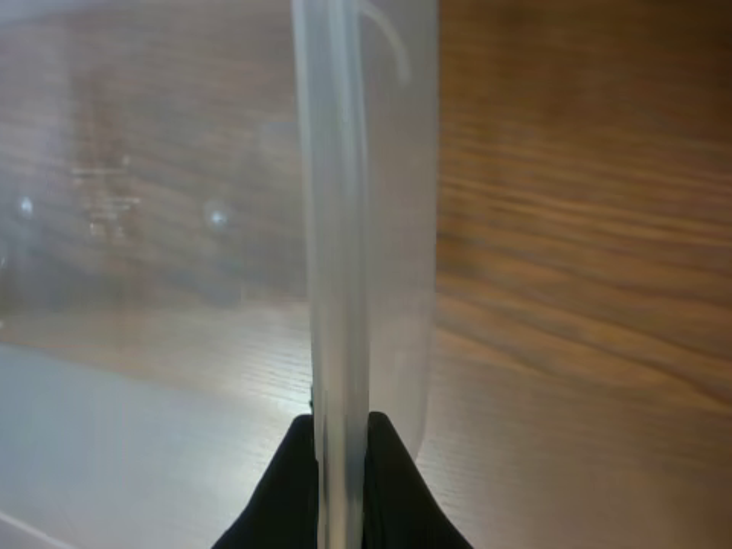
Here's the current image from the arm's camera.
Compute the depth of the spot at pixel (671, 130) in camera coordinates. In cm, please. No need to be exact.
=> Roughly 25 cm.
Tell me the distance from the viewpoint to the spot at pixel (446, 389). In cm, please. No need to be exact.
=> Roughly 27 cm.
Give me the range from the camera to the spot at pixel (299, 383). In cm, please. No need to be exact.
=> Roughly 27 cm.
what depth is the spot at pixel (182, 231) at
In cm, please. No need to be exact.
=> Roughly 27 cm.
